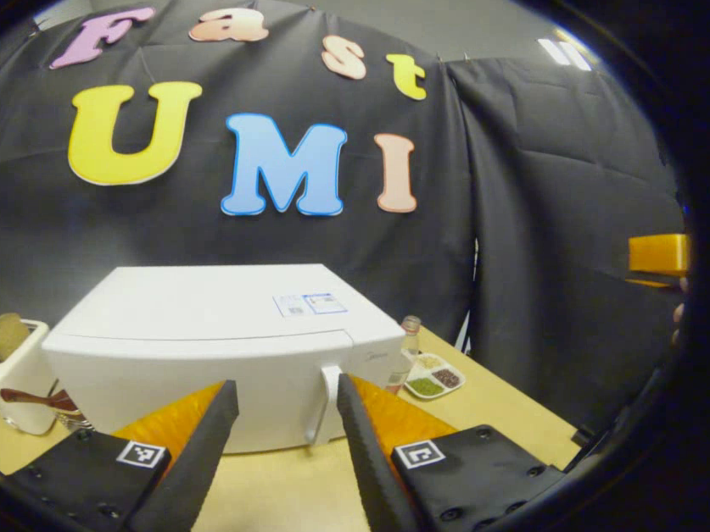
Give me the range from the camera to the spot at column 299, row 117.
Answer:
0.630m
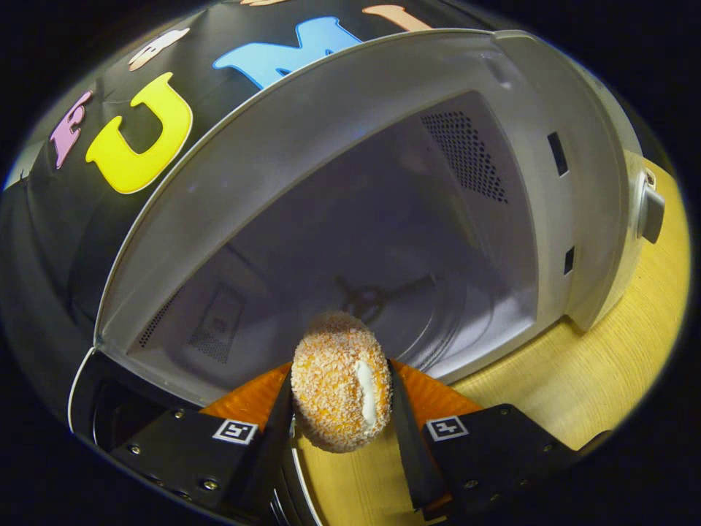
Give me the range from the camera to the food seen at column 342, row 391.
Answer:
0.098m
